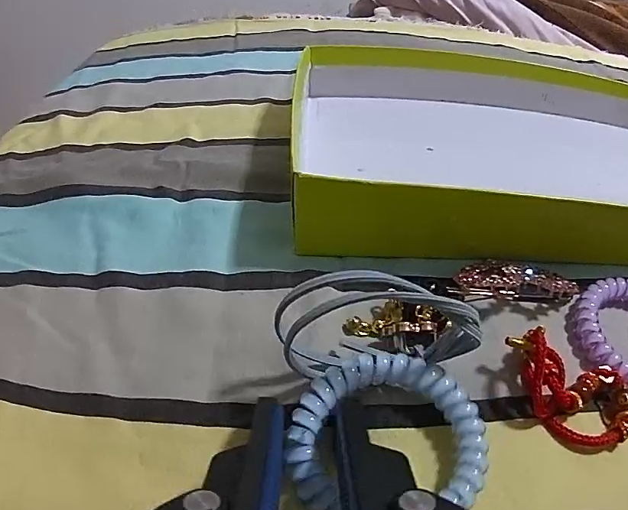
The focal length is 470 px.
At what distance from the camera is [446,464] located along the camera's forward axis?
11.6 cm

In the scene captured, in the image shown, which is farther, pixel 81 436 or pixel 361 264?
pixel 361 264

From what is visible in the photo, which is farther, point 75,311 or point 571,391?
point 75,311

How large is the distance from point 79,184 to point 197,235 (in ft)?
0.264

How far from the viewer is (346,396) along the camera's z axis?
126mm

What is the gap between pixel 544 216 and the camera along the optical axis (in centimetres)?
15.8

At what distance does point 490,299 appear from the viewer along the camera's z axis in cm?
16.1

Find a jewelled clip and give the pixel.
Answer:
(517, 283)

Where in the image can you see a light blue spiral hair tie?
(395, 405)

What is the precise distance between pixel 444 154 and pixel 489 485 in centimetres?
16.5

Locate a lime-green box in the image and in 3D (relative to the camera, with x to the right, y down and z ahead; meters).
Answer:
(509, 222), at (0.071, -0.013, 0.161)

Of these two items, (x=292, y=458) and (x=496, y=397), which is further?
(x=496, y=397)

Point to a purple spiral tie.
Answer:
[624, 336]

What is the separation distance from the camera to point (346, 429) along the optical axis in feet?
0.332

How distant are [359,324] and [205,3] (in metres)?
1.266

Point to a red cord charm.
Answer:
[571,397]

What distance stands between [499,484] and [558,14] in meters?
0.718

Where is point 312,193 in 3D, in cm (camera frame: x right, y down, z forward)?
(-0.1, -2.1, 15.7)

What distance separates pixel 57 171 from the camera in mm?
222

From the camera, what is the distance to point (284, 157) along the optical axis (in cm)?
22.9

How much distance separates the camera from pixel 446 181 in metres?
0.212

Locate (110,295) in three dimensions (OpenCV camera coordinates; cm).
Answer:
(-7.4, 1.4, 15.9)
